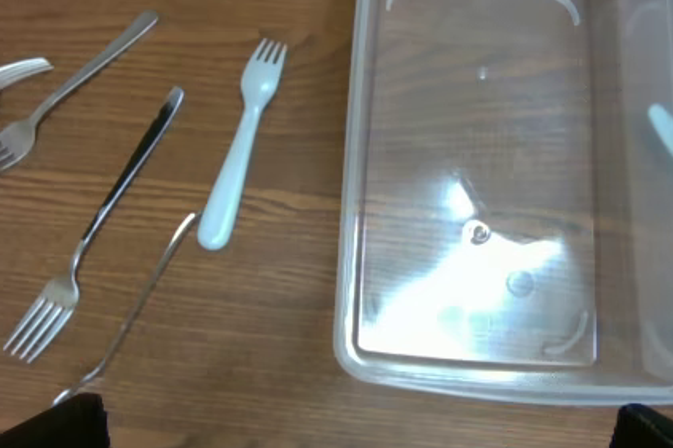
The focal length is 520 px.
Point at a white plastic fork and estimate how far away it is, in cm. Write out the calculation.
Position in the image: (259, 83)
Opposite edges: (207, 249), (272, 42)
Size in pixels = √((272 − 207)² + (249 − 42)²) = 217 px
Real size ≈ 15.9 cm
Distance = focal length × real size ÷ size in pixels = 520 × 15.9 ÷ 217 = 38.1 cm
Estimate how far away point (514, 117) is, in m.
0.37
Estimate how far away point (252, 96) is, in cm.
36.5
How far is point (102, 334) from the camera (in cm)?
33.0
